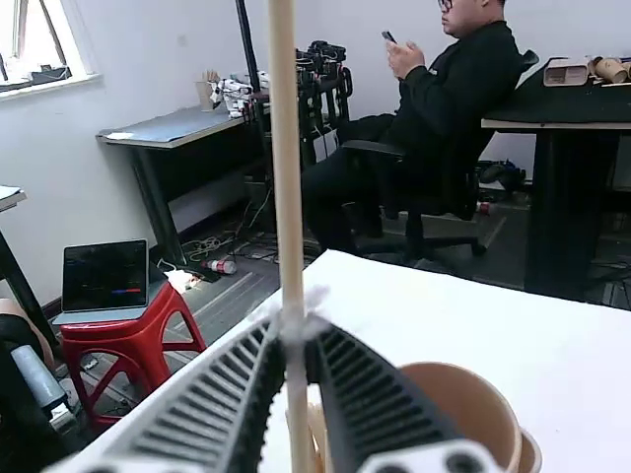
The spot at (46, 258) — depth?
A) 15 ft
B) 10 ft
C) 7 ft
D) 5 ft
C

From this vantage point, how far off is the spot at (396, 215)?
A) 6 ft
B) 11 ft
A

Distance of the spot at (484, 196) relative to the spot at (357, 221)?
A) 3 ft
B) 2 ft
A

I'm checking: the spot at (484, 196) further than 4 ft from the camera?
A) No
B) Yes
B

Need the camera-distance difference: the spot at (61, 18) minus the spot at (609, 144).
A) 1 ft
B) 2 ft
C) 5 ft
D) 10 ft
B

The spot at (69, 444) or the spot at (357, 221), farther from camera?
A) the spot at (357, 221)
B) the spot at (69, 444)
A

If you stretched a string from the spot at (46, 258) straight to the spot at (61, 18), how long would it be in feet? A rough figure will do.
4 ft.

